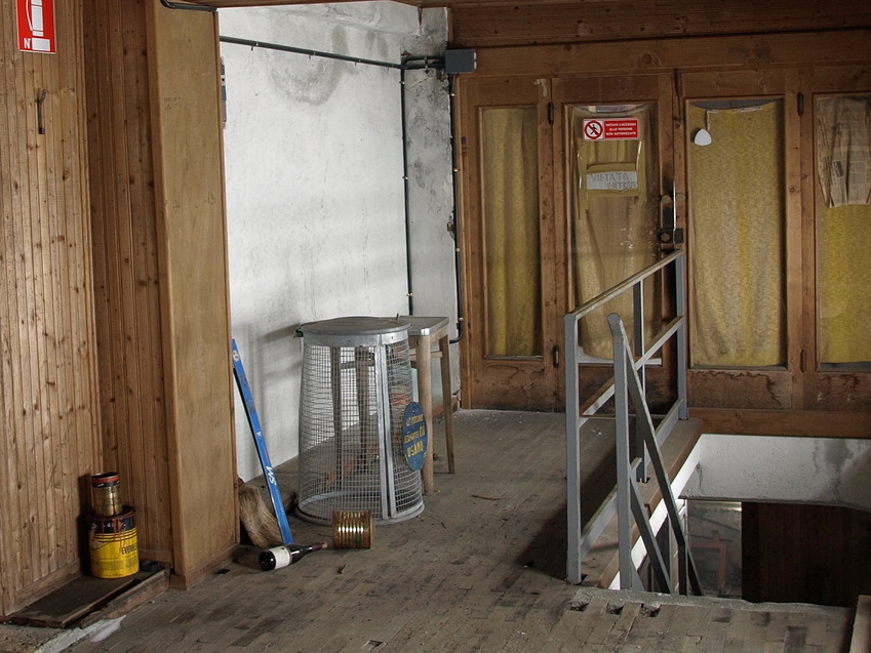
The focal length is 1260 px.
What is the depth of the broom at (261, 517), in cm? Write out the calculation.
Endpoints: (238, 478), (262, 547)
Physical span ≈ 32.7 cm
Apparent span = √((262 − 238)² + (547 − 478)²) = 73 px
Distance from the camera = focal length × physical span ÷ apparent span = 1260 × 32.7 ÷ 73 = 564.4 cm
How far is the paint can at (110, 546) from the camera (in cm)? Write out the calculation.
Endpoints: (124, 506), (124, 576)
Physical span ≈ 28.0 cm
Apparent span = 576 − 506 = 70 px
Distance from the camera = focal length × physical span ÷ apparent span = 1260 × 28.0 ÷ 70 = 504.0 cm
